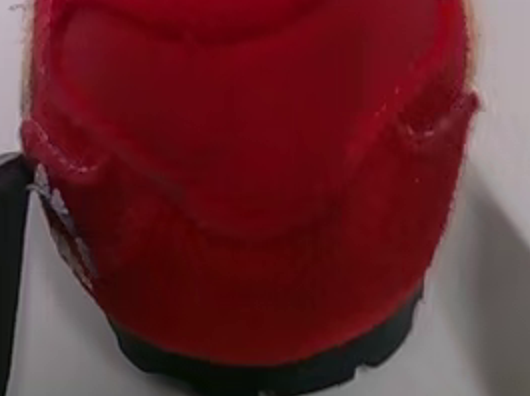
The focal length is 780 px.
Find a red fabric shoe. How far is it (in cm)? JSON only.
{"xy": [247, 129], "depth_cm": 7.6}
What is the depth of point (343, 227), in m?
0.086
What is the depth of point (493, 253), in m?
0.116
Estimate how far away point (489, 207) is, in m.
0.120
